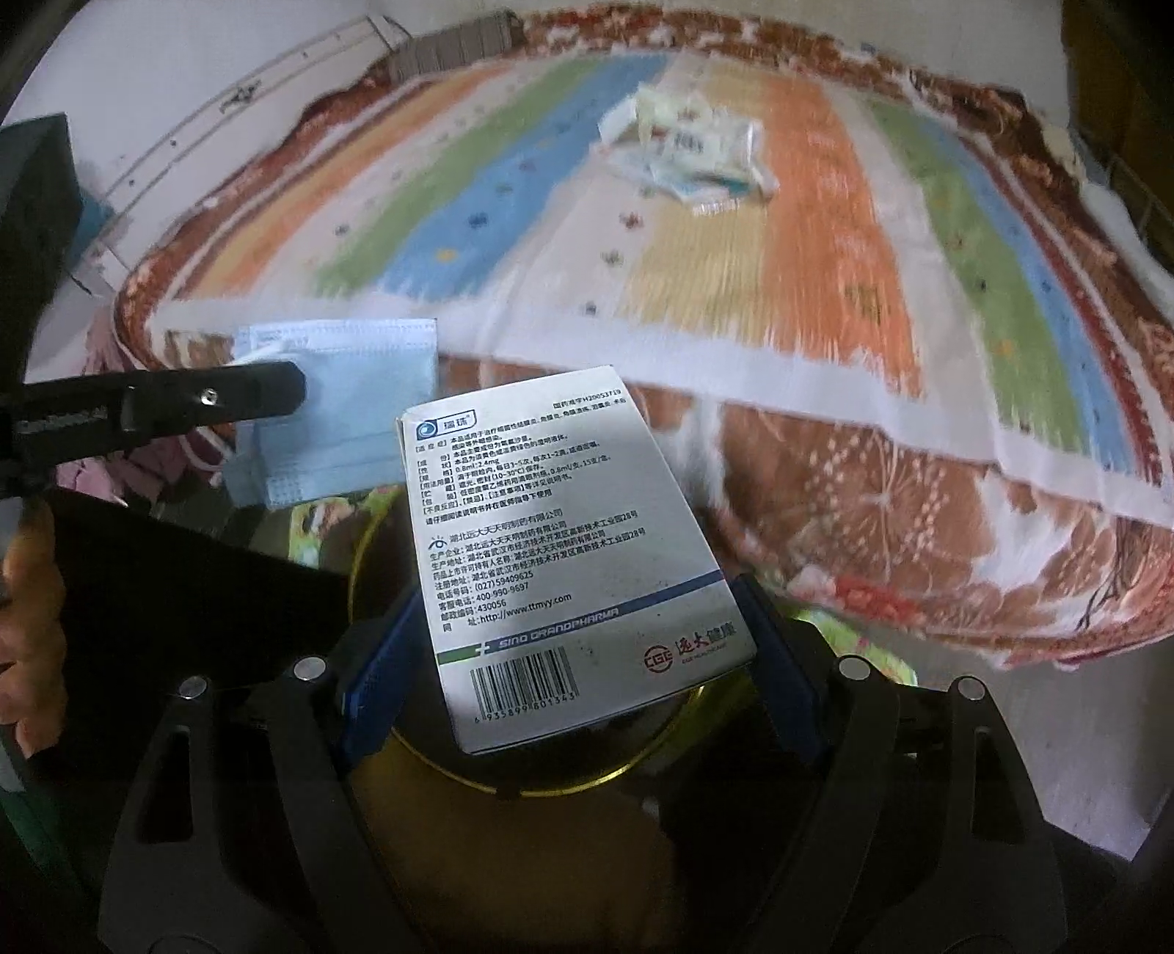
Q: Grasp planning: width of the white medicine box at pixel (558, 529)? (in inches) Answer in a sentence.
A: The white medicine box at pixel (558, 529) is roughly 2.7 in across.
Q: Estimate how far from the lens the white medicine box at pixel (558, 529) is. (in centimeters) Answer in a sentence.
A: The white medicine box at pixel (558, 529) lies at roughly 10.9 cm from the camera.
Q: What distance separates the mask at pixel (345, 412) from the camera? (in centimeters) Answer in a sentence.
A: The camera is separated from the mask at pixel (345, 412) by 15.2 cm.
